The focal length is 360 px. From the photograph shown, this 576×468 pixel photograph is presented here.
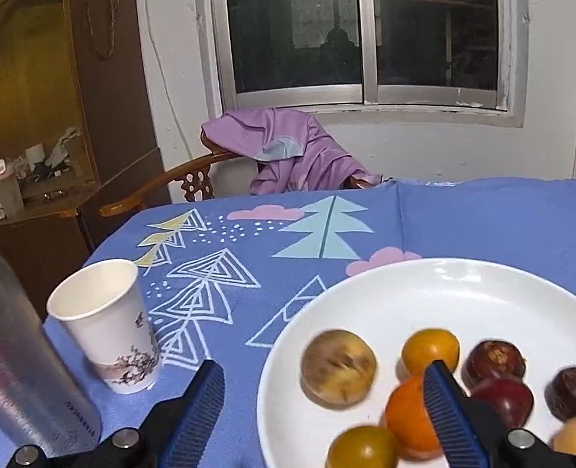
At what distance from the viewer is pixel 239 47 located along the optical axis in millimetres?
1281

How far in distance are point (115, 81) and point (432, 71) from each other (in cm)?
111.2

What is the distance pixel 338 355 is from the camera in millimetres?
202

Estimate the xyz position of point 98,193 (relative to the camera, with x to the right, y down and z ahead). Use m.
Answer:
(-0.527, -0.124, 0.911)

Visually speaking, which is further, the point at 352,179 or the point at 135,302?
the point at 352,179

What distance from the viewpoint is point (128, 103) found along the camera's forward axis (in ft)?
3.555

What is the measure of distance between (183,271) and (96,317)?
6.58 inches

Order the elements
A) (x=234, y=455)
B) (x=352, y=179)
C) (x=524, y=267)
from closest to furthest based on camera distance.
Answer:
1. (x=234, y=455)
2. (x=524, y=267)
3. (x=352, y=179)

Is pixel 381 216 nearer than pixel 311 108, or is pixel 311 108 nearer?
pixel 381 216

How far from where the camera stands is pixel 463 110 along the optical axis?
118.7 cm

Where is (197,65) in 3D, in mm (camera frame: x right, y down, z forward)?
(-329, -602, 1176)

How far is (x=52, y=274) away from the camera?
0.916m

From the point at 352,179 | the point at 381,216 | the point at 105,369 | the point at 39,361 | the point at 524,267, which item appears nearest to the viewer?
the point at 39,361

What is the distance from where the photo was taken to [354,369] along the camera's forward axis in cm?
19.8

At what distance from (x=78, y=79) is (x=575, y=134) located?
1719mm

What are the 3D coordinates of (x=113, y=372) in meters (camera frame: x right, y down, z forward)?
(-0.127, 0.094, 0.226)

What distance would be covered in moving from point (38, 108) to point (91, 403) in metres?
1.356

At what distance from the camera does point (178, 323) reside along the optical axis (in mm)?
306

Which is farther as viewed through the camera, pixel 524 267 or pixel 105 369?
pixel 524 267

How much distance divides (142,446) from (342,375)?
0.489ft

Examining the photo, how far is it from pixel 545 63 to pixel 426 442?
142.8 cm

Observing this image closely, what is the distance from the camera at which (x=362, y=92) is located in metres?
1.279

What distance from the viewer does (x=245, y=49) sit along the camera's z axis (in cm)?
128.4
